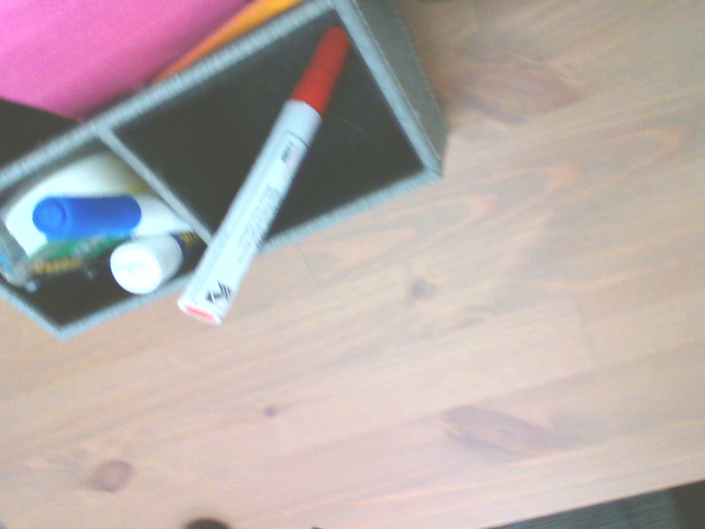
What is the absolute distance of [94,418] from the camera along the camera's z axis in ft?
1.32

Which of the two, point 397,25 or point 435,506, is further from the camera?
point 435,506

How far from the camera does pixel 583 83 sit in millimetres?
289

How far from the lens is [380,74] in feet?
0.68

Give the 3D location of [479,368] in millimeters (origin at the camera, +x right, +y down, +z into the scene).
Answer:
(66, 58, 354)

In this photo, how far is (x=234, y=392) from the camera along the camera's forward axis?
38.2cm

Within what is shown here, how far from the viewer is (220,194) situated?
264mm

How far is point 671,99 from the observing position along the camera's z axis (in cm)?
28.6

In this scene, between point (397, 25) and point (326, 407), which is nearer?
point (397, 25)

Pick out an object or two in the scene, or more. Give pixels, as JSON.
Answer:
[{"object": "orange stick", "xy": [226, 39]}, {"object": "blue-capped pen", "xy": [87, 216]}, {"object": "marker", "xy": [258, 197]}]

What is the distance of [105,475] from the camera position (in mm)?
419

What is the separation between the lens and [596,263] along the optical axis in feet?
1.05

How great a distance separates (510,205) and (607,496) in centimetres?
18.2

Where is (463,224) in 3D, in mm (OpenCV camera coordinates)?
(53, -16, 323)

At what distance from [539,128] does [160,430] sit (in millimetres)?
273

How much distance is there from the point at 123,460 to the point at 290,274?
170mm

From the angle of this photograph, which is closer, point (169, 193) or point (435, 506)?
point (169, 193)

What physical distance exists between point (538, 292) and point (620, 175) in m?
0.07
